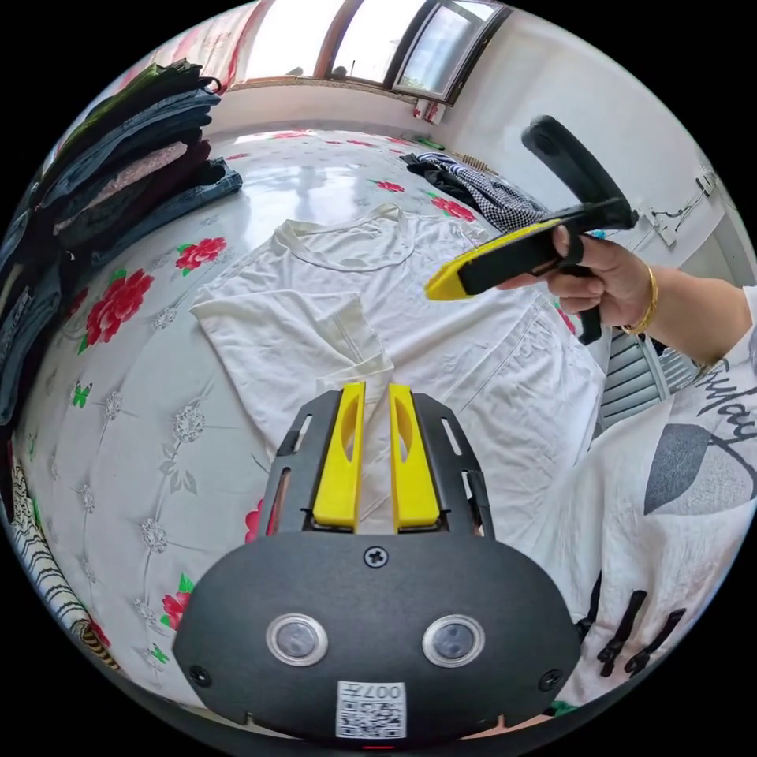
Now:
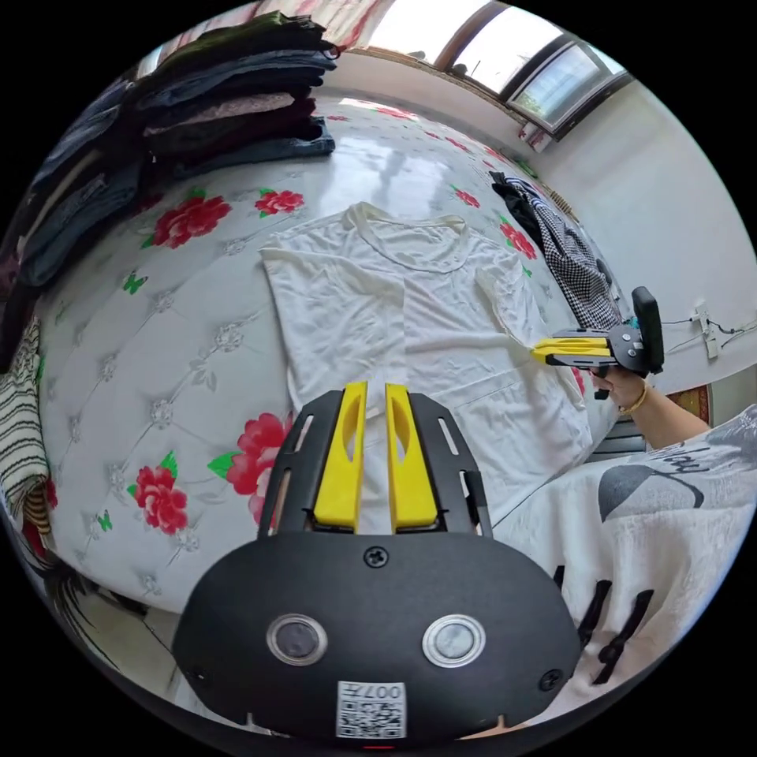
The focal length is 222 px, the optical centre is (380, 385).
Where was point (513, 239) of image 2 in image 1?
[448, 209]
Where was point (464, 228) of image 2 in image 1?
[399, 213]
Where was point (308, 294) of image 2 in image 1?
[258, 343]
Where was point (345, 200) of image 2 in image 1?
[269, 227]
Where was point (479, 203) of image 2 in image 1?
[402, 187]
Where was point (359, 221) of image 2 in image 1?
[290, 241]
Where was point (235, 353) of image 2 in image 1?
[201, 440]
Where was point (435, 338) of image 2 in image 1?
[418, 336]
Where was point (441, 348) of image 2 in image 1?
[429, 344]
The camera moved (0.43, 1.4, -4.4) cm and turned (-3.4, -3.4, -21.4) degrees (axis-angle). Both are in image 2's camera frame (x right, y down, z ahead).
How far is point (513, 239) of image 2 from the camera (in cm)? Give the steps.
In image 1: (448, 209)
Lens distortion: too large to triangulate
Depth by eye ≈ 45.7 cm
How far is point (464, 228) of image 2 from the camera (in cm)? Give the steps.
In image 1: (399, 213)
Lens distortion: too large to triangulate
Depth by eye ≈ 36.2 cm
